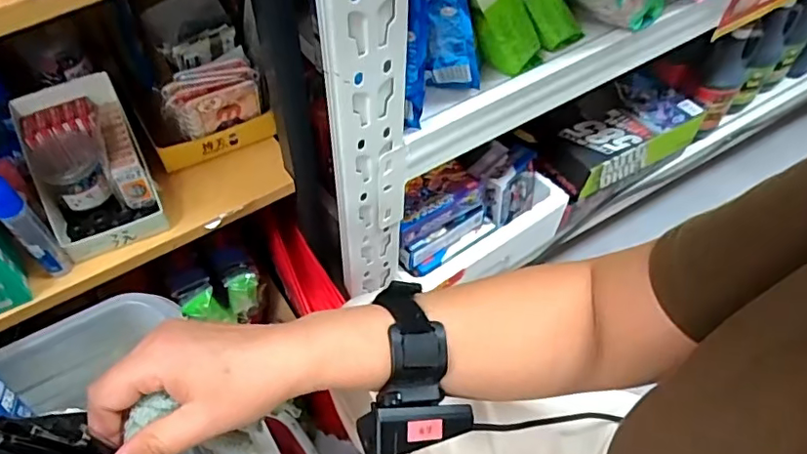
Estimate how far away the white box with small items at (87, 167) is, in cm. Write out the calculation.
Endpoints: (57, 85), (120, 247)
True span ≈ 19.1 cm
Span in the image = sqrt((120 - 57)^2 + (247 - 85)^2) = 174 px
Focal length ≈ 550 px
Depth = focal length * true span / span in the image = 550 * 19.1 / 174 = 60.4 cm
